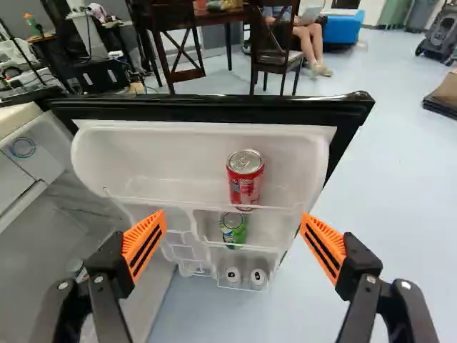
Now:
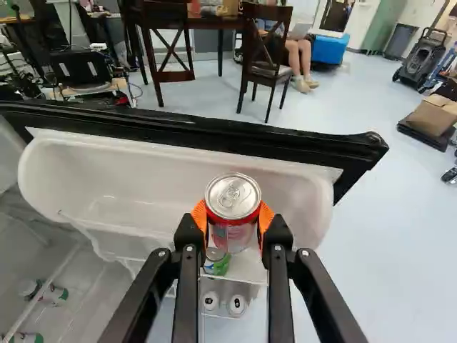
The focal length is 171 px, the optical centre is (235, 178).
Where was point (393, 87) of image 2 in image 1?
[415, 62]
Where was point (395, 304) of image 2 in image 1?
[421, 283]
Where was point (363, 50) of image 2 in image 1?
[381, 25]
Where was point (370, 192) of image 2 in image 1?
[392, 173]
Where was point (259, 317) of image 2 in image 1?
[279, 294]
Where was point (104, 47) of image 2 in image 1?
[120, 54]
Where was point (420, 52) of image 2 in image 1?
[444, 21]
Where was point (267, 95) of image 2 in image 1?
[278, 83]
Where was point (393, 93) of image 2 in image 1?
[415, 68]
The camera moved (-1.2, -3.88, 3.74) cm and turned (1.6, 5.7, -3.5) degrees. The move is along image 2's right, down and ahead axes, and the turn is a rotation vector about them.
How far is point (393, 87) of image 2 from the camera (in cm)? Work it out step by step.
Same point in image 1: (415, 62)
Lens distortion: too large to triangulate
Depth ≈ 311.6 cm
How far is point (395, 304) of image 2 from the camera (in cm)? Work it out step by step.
Same point in image 1: (421, 283)
Lens distortion: too large to triangulate
Depth ≈ 76.0 cm
